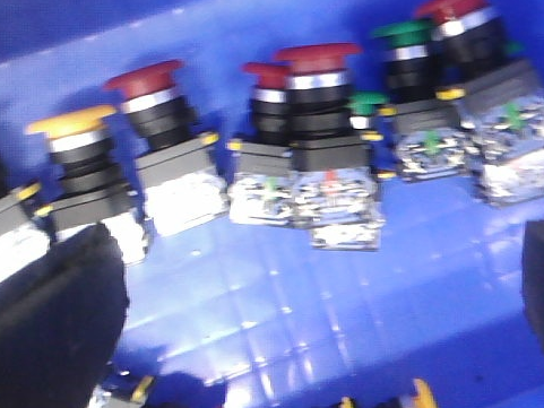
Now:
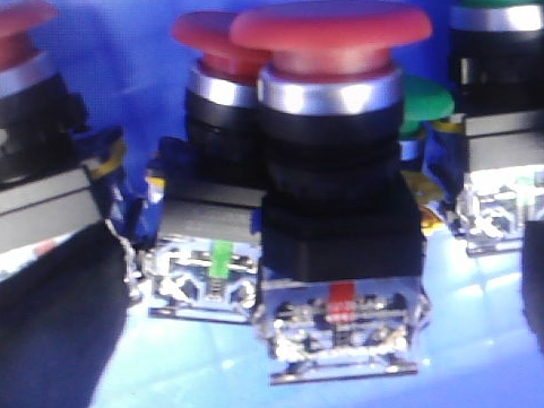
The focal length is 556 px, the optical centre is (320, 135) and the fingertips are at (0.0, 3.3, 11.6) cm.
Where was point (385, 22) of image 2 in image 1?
[338, 45]
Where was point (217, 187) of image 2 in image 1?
[268, 146]
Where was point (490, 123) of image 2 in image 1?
[406, 107]
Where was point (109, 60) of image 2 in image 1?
[205, 93]
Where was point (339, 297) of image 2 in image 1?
[329, 179]
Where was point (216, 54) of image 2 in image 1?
[264, 75]
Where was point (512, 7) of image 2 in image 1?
[409, 47]
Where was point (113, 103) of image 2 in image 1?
[207, 116]
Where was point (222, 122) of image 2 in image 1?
[268, 111]
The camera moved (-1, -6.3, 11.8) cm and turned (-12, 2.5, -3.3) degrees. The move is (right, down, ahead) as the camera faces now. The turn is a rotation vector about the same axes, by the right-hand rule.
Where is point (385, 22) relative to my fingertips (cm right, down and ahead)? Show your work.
Same point in image 1: (338, 45)
Lens distortion: small
Without the rotation = (338, 45) rotated by (12, -2.5, 3.3) degrees = (323, -80)
Disparity in y = -80 - 22 = -102 px
Pixels from centre = -80 - 135 = -215 px
Depth = (focal length · move down - pixels from centre · move ahead) / disparity = (556 · (-6.3) - (-215) · 11.8) / (-102) = (-3502.8 - (-2537)) / (-102) = -965.8 / (-102) = 9.5 cm
Right of the camera = (x - centre x) · depth / focal length = (385 - 320) · 9.5 / 556 = 1.1 cm
Down from the camera = (y - centre y) · depth / focal length = (22 - 135) · 9.5 / 556 = -1.9 cm
From the fingertips = (right, down, depth) - fingertips = (1.1, -1.9, 9.5) - (0.0, 3.3, 11.6) = (1.1, -5.2, -2.1) cm
Would closing now pinch that exact spot? no
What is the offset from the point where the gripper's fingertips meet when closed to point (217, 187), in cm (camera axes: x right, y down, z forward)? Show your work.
Same point in image 1: (268, 146)
Lens distortion: small
Without the rotation = (268, 146) rotated by (12, -2.5, 3.3) degrees = (245, 24)
Disparity in y = 24 - 187 = -163 px
Pixels from centre = 24 - 135 = -111 px
Depth = (focal length · move down - pixels from centre · move ahead) / disparity = (556 · (-6.3) - (-111) · 11.8) / (-163) = (-3502.8 - (-1309.8)) / (-163) = -2193 / (-163) = 13.5 cm
Right of the camera = (x - centre x) · depth / focal length = (217 - 320) · 13.5 / 556 = -2.5 cm
Down from the camera = (y - centre y) · depth / focal length = (187 - 135) · 13.5 / 556 = 1.3 cm
From the fingertips = (right, down, depth) - fingertips = (-2.5, 1.3, 13.5) - (0.0, 3.3, 11.6) = (-2.5, -2.0, 1.9) cm
Would closing now pinch that exact spot? no
